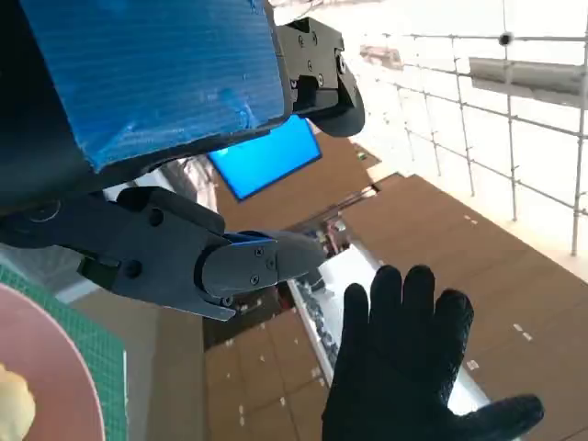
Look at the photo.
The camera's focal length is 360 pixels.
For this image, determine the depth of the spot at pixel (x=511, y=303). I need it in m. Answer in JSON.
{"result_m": 2.18}
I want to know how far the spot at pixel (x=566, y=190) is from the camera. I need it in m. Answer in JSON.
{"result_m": 2.85}
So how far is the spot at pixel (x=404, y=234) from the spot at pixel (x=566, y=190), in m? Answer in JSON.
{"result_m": 1.32}
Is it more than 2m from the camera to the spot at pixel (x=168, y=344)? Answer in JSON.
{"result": true}
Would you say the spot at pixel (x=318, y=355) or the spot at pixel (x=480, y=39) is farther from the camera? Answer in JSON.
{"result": "spot at pixel (x=480, y=39)"}
